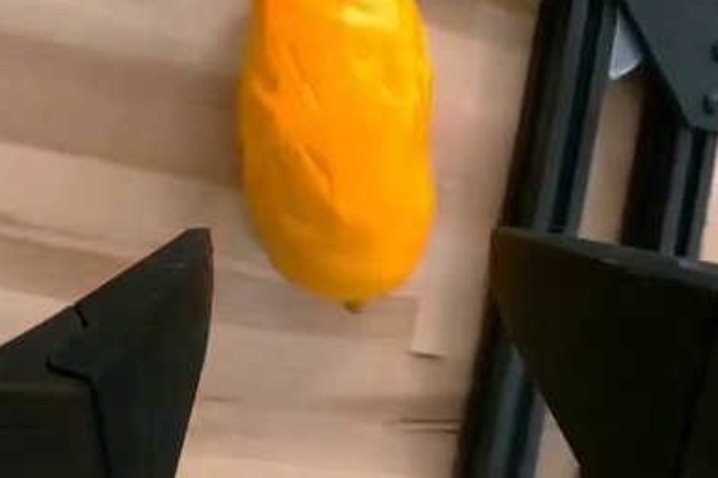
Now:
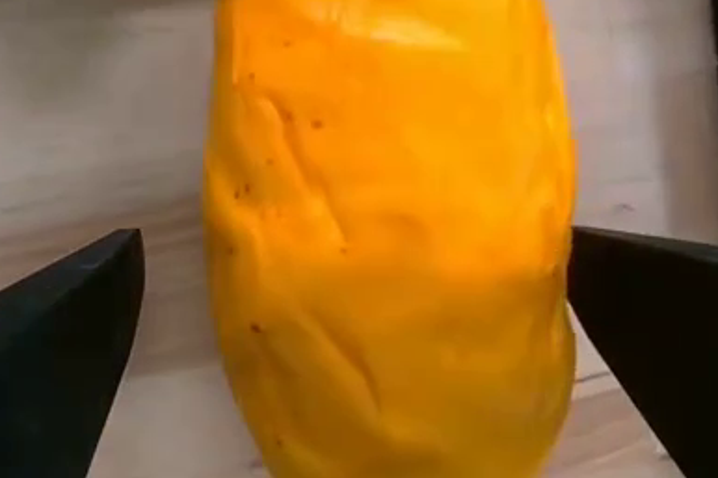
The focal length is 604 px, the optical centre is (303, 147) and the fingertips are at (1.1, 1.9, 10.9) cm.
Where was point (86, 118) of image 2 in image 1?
[154, 4]
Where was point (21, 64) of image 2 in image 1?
out of view
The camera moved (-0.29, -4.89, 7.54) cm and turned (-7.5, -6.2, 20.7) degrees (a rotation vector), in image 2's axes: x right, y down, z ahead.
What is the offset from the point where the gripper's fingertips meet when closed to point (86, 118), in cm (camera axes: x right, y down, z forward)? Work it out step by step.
Match in image 1: (154, 4)
Lens distortion: small
With the camera's turn undone = (154, 4) rotated by (7.5, 6.2, -20.7) degrees = (162, -24)
Parallax in y = -24 - 118 = -142 px
Pixels from centre = -24 - 147 = -171 px
Depth = (focal length * move down - pixels from centre * move ahead) / parallax = (604 * (-4.89) - (-171) * 7.54) / (-142) = (-2953.56 - (-1289.34)) / (-142) = -1664.22 / (-142) = 11.7 cm
Right of the camera = (x - centre x) * depth / focal length = (86 - 303) * 11.7 / 604 = -4.2 cm
Down from the camera = (y - centre y) * depth / focal length = (118 - 147) * 11.7 / 604 = -0.6 cm
From the fingertips = (right, down, depth) - fingertips = (-4.2, -0.6, 11.7) - (1.1, 1.9, 10.9) = (-5.3, -2.5, 0.8) cm
Between the fingers? no
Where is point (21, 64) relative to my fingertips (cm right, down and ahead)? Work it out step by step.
Match in image 1: out of view, so can't triangulate
Estimated depth ≈ 11.4 cm
Right of the camera = (x - centre x) * depth / focal length = (21 - 303) * 11.4 / 604 = -5.3 cm
Down from the camera = (y - centre y) * depth / focal length = (64 - 147) * 11.4 / 604 = -1.6 cm
From the fingertips = (right, down, depth) - fingertips = (-5.3, -1.6, 11.4) - (1.1, 1.9, 10.9) = (-6.4, -3.5, 0.5) cm
Between the fingers? no
